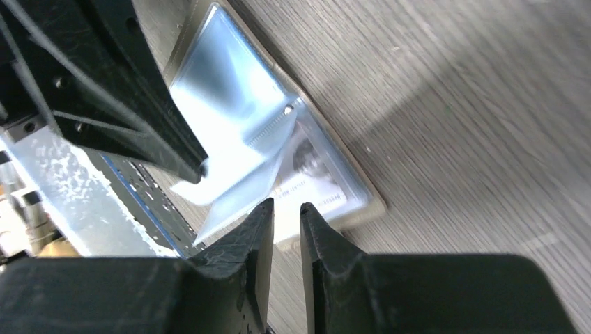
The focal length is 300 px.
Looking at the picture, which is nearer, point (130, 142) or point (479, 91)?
point (479, 91)

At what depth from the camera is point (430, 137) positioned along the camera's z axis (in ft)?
0.453

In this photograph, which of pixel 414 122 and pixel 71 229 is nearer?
pixel 414 122

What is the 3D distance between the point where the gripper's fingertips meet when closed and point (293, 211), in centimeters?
4.4

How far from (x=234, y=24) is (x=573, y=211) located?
175mm

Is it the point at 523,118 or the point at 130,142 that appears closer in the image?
the point at 523,118

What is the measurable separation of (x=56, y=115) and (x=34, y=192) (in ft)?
2.324

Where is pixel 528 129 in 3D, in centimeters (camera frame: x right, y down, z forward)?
(9.2, -1.6, 11.5)

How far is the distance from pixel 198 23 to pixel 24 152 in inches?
23.60

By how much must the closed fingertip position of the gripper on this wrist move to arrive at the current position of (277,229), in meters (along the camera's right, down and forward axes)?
(-0.007, 0.024, 0.064)

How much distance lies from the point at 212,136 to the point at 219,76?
1.80 inches

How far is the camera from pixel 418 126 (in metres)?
0.139

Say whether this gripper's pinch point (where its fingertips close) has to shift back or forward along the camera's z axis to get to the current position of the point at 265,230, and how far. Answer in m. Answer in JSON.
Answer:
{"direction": "back", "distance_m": 0.039}

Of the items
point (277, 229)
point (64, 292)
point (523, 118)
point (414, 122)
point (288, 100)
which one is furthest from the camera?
point (277, 229)

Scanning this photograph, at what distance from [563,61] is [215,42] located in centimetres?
15.4

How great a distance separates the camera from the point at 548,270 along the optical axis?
0.134 metres

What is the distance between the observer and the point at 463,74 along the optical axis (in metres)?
0.120

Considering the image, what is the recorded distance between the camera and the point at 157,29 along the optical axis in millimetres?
212

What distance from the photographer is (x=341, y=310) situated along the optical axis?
0.176ft

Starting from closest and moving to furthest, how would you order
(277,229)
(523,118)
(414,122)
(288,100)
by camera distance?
(523,118), (414,122), (288,100), (277,229)

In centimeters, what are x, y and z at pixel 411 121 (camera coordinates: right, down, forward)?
(5.6, -2.3, 14.0)

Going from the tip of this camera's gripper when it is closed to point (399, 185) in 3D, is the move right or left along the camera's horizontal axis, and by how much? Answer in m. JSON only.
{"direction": "right", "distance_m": 0.059}

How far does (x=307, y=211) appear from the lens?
12.3 centimetres

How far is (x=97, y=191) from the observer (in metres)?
0.429

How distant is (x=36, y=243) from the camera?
2.611 feet

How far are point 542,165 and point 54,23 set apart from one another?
0.659ft

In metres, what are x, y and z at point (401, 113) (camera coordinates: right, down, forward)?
(0.051, -0.027, 0.141)
